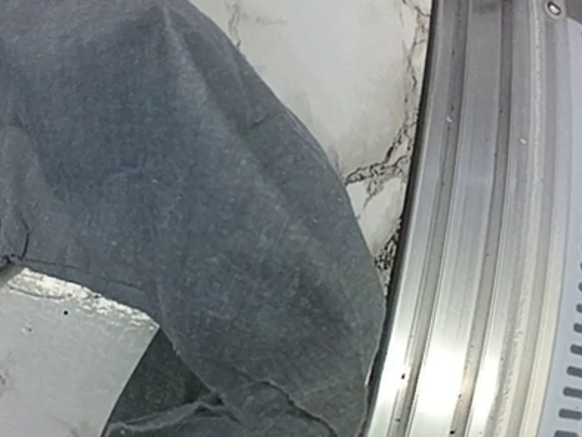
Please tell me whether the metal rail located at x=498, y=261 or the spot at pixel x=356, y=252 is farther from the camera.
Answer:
metal rail located at x=498, y=261
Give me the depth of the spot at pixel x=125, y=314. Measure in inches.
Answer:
7.0
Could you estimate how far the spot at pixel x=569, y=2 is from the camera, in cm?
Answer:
27.1
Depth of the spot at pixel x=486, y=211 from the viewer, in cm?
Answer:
22.0
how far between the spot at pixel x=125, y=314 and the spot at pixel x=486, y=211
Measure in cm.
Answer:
16.3
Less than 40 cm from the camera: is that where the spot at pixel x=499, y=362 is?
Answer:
yep
